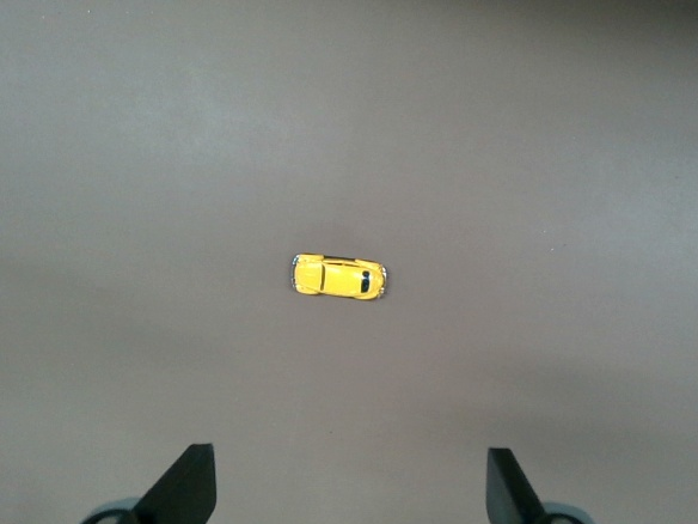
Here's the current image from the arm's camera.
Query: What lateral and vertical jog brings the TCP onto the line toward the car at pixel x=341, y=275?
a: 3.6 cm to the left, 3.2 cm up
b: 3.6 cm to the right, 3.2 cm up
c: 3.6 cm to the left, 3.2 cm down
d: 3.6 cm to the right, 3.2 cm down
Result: a
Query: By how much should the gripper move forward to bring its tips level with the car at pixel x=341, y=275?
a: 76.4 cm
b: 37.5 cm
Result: b
